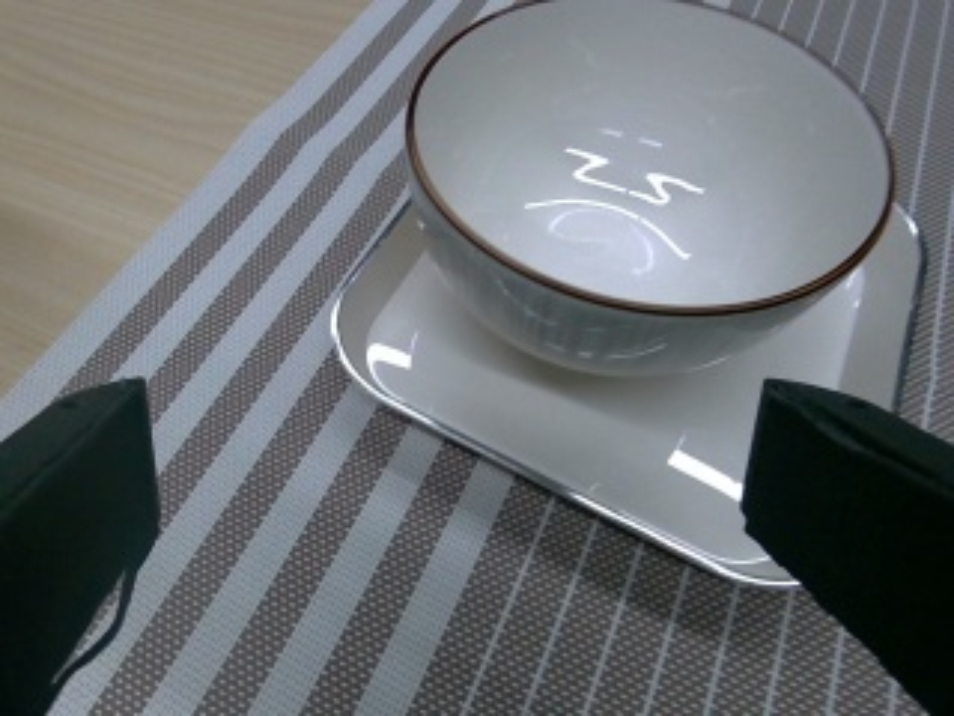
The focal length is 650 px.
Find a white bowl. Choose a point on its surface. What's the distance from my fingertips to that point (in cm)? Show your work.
Where the fingertips would meet: at (443, 395), depth: about 11.2 cm
White bowl: at (576, 99), depth: about 18.9 cm
Forward = object depth - fingertip depth = 18.9 - 11.2 = 7.7 cm
Right of the fingertips: about 4.5 cm
Down from the fingertips: about -8.2 cm
Straight-line distance = sqrt(forward^2 + right^2 + down^2) = sqrt(7.7^2 + 4.5^2 + (-8.2)^2) = 12.1 cm
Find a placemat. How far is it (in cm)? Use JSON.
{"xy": [374, 580], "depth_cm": 17.0}
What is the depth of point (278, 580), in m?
0.171
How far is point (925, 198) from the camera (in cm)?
23.8
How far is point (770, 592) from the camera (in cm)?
16.7
